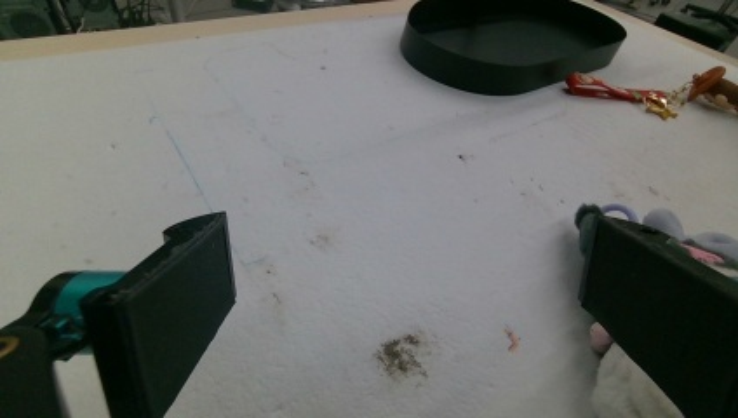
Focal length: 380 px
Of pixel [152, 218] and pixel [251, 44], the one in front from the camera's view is pixel [152, 218].
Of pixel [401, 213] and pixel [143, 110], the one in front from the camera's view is pixel [401, 213].
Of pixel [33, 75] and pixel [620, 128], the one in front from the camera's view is pixel [33, 75].
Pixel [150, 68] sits 309mm from the camera.
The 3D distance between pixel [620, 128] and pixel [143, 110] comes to 397mm.
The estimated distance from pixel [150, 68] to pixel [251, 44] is 95mm.
